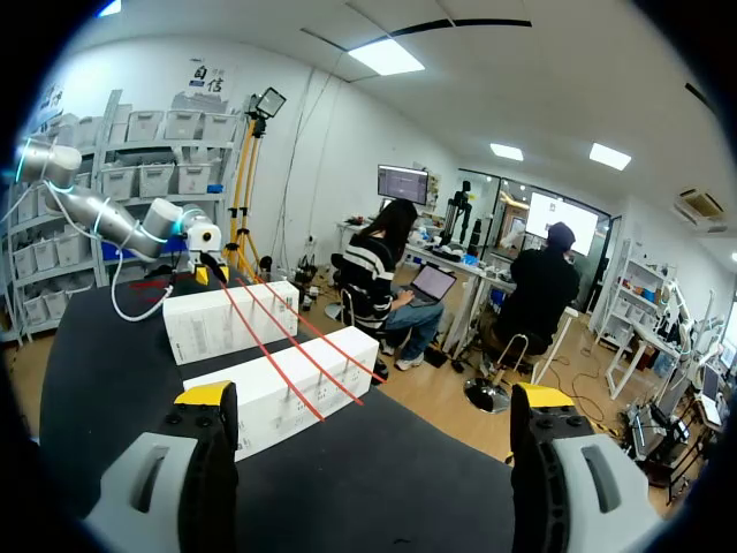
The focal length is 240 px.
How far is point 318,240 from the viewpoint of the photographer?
3130mm

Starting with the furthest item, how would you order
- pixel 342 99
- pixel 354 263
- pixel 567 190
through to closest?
1. pixel 567 190
2. pixel 342 99
3. pixel 354 263

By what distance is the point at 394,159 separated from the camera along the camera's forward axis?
364.3cm

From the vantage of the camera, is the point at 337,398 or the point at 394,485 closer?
the point at 394,485

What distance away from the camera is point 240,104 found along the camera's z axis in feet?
5.388

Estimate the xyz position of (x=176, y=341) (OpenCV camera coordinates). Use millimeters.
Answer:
(-342, 103, 307)

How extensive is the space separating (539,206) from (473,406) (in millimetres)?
1592

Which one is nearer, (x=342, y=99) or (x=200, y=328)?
(x=200, y=328)

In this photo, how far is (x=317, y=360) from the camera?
299 millimetres

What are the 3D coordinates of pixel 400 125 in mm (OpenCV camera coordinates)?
(424, -2620, 3429)

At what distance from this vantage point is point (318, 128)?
2444mm

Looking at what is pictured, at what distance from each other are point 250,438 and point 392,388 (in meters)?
1.344

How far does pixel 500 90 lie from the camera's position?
1.753m

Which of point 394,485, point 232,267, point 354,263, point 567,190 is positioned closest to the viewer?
point 394,485

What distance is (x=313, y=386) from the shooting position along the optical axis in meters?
0.278

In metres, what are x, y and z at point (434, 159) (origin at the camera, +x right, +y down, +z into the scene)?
(1.251, -2.559, 4.508)

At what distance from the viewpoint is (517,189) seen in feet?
15.263

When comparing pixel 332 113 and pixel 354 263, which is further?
pixel 332 113

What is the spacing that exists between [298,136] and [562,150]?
12.178 feet

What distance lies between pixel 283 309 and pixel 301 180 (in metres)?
2.561

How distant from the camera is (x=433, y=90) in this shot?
2.286m

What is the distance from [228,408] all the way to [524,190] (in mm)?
6077

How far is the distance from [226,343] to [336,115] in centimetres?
311.4
